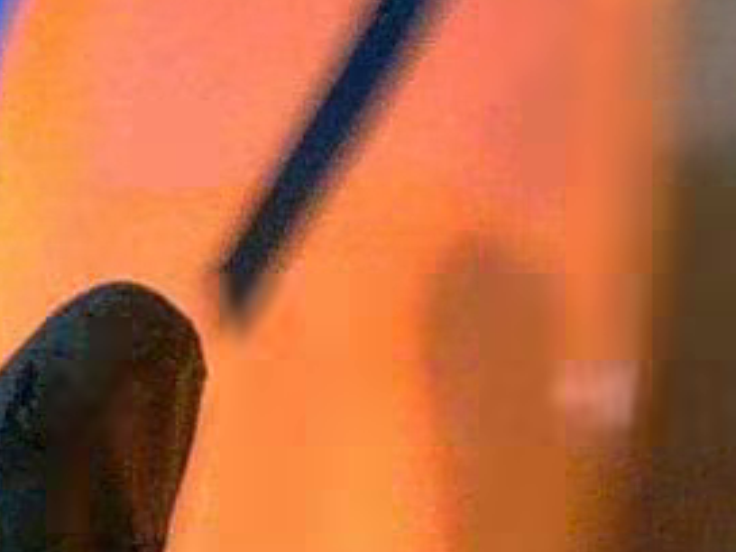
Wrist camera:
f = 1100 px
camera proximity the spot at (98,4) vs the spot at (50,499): the spot at (50,499)
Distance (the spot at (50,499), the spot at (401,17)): 9.9 centimetres
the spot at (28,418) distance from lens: 7.8 centimetres
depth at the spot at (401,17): 15.5 centimetres
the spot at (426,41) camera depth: 14.8 centimetres
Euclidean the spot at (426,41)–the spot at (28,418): 8.7 centimetres
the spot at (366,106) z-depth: 16.0 centimetres
